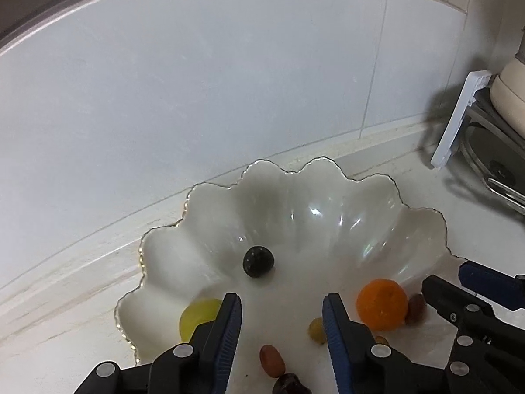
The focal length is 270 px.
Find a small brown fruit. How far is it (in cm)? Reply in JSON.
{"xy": [414, 308], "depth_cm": 21.3}
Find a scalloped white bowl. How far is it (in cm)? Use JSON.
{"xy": [372, 215], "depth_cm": 25.0}
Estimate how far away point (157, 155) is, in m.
0.20
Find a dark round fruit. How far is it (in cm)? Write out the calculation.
Location: (258, 261)
Opposite edges: (246, 273), (269, 250)
Span in pixels = sqrt((269 - 246)**2 + (273 - 250)**2) = 33 px
Actual span ~ 3.0 cm
Distance from the camera = focal length * actual span / span in pixels = 270 * 3.0 / 33 = 24.5 cm
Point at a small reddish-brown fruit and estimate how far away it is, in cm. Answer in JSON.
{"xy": [271, 360], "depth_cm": 19.0}
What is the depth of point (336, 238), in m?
0.26
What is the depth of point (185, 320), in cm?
18.1
